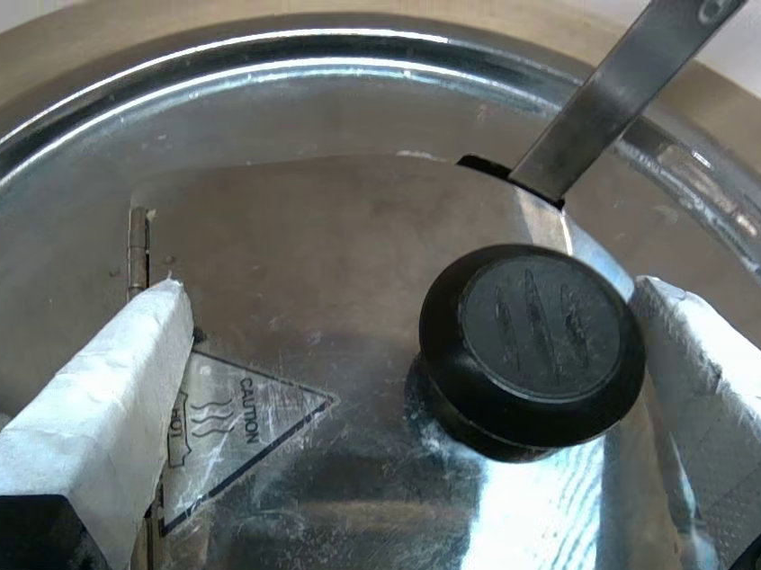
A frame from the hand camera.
The physical width of the black knob @ column 532, row 351 comes out to 42 mm.
In this image, the depth of the hinge @ column 138, row 244 is roughly 144 mm.
Checking the ladle handle @ column 613, row 89 against the black knob @ column 532, row 351, the farther from the camera turns out to be the ladle handle.
The caution triangle @ column 245, row 419 is at a depth of 125 mm.
